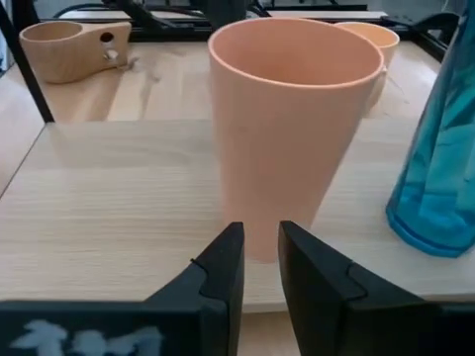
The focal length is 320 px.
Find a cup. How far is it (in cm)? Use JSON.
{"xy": [297, 68], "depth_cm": 17.4}
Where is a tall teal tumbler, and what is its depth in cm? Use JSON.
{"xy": [470, 182], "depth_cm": 17.3}
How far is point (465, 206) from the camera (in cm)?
18.3
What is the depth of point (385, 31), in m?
0.401
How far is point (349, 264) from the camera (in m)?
0.072
